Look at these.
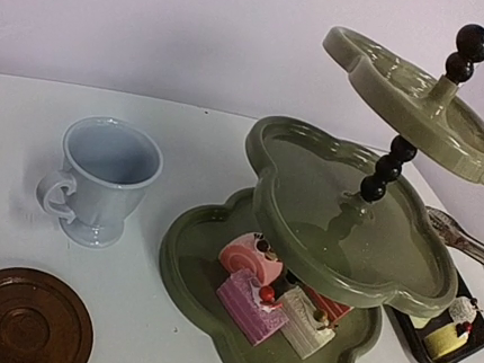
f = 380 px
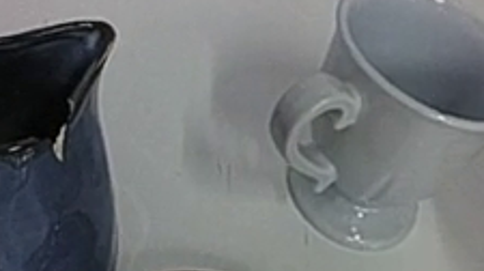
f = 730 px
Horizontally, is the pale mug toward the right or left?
right
